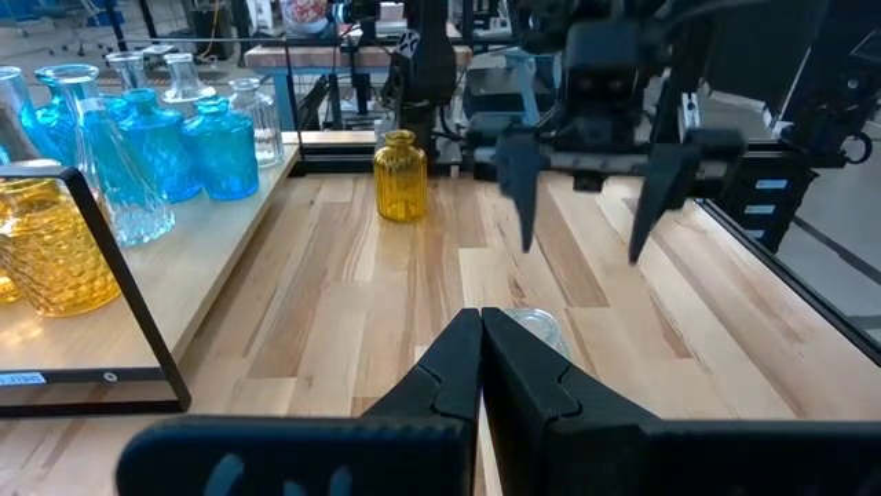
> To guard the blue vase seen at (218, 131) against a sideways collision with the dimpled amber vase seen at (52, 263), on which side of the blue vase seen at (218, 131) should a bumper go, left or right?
Left
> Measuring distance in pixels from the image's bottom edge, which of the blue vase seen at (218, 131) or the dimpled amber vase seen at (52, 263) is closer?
The dimpled amber vase
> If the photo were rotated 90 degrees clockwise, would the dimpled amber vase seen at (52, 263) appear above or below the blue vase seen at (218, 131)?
Above
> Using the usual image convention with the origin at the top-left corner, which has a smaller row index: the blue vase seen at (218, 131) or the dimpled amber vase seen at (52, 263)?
The blue vase
